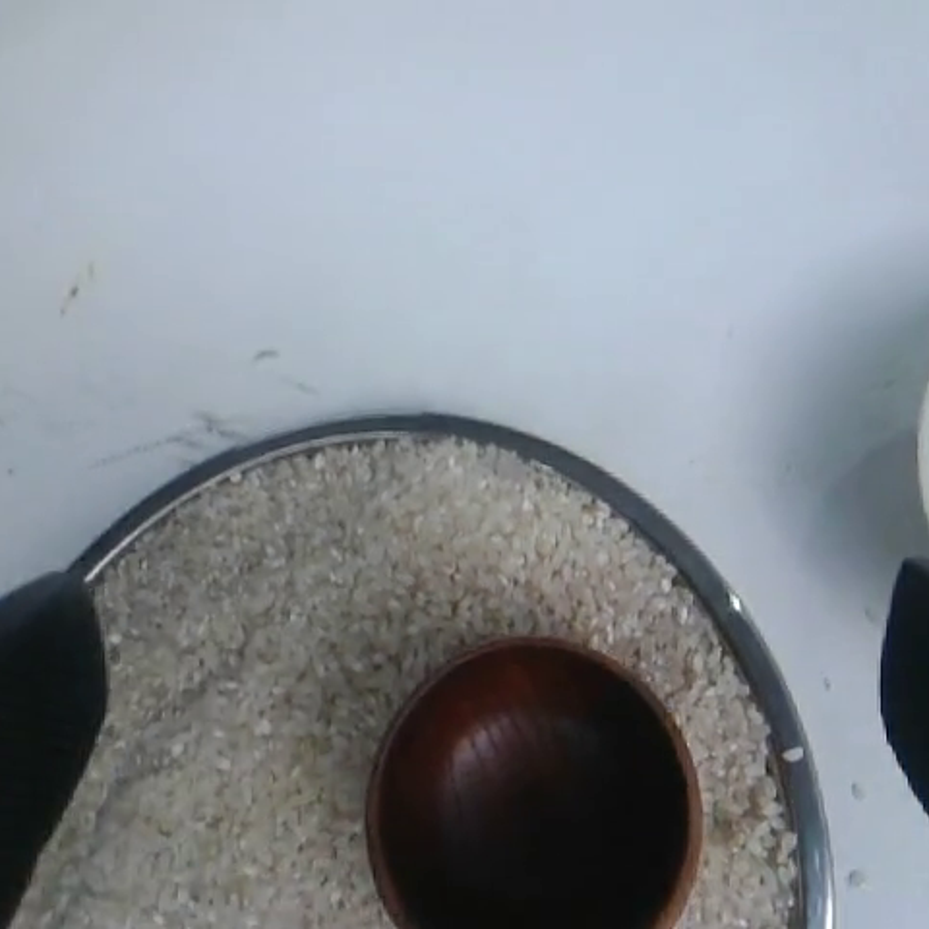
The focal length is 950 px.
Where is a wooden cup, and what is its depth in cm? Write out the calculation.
Location: (533, 784)
Endpoints: (370, 781), (697, 781)
Size in pixels = 697 − 370 = 327 px
Actual size ≈ 7.4 cm
Depth = focal length × actual size / size in pixels = 950 × 7.4 / 327 = 21.5 cm
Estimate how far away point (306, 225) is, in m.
0.366
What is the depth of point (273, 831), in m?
0.246
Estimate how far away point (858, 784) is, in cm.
26.2
